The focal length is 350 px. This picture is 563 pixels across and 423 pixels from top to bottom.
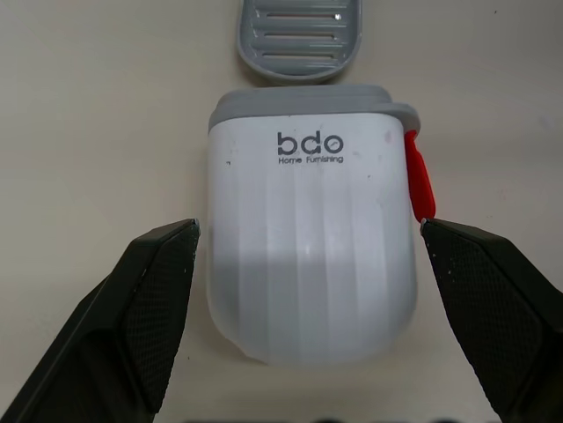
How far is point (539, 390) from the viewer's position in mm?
60

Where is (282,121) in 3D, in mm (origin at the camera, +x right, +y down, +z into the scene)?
(0, -27, 103)

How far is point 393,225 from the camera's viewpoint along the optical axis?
9.7 centimetres

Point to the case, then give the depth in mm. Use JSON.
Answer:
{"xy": [310, 256], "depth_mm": 94}

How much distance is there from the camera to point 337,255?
0.308 feet

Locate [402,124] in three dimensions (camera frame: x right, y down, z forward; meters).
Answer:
(0.038, -0.027, 0.109)

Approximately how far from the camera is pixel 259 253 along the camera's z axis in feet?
0.312

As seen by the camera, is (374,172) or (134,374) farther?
(374,172)

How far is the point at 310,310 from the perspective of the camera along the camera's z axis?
9.2 cm

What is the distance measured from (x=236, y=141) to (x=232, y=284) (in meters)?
0.042

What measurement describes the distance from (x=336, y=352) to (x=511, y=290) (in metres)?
0.045

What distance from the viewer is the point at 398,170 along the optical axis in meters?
0.102

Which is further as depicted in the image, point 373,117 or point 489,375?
point 373,117

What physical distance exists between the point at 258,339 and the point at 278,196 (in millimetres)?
40

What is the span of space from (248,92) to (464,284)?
82 millimetres

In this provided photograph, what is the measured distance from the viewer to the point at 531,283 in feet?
0.208

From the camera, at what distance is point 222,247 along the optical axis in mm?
98

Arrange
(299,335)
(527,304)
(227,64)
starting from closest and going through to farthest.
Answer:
(527,304) < (299,335) < (227,64)
